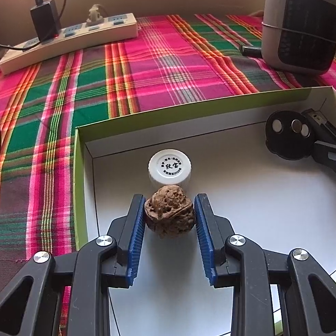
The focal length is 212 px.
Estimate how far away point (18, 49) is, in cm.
27.1
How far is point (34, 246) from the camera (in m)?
0.11
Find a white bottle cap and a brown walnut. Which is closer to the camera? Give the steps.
White bottle cap: pixel (170, 166), depth ≈ 13.0 cm
Brown walnut: pixel (169, 215), depth ≈ 9.8 cm
Compare the depths: 9.8 < 13.0
Closer to the camera: brown walnut
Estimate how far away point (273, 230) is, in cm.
11.9
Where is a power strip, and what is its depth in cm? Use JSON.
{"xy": [73, 40], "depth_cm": 27.9}
